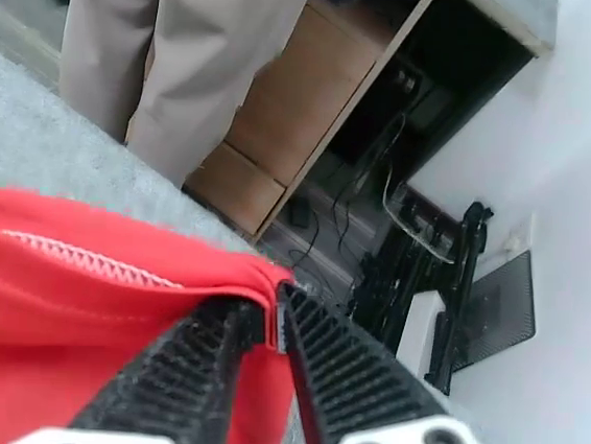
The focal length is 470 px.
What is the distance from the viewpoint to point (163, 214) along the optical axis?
0.981 ft

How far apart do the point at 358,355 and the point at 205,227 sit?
0.221 meters

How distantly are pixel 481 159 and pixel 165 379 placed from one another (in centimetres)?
130.9

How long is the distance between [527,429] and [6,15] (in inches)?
58.19

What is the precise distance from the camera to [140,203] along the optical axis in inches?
11.69

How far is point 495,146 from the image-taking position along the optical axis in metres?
1.235

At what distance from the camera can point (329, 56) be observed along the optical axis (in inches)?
32.24

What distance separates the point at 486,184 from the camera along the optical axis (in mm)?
1306

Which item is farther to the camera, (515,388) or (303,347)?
(515,388)

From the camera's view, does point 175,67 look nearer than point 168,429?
No

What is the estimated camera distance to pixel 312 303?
119 mm

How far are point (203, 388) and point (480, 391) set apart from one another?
3.204ft

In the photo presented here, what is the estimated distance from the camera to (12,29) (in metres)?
1.201

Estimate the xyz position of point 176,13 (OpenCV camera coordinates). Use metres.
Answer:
(-0.131, -0.230, 0.527)

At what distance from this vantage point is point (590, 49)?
3.351ft

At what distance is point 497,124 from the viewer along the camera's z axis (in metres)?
1.208

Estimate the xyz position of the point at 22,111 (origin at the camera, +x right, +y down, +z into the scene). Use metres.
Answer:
(-0.166, -0.068, 0.293)

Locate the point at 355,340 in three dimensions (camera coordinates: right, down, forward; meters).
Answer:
(0.013, 0.026, 0.105)

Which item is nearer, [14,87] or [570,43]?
[14,87]

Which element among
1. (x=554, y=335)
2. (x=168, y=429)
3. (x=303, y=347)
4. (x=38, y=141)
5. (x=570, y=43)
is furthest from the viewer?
(x=570, y=43)

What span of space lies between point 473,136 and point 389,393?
1.277 meters

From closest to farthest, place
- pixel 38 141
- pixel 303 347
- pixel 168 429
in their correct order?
pixel 168 429 < pixel 303 347 < pixel 38 141

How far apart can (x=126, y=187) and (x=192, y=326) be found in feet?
0.700
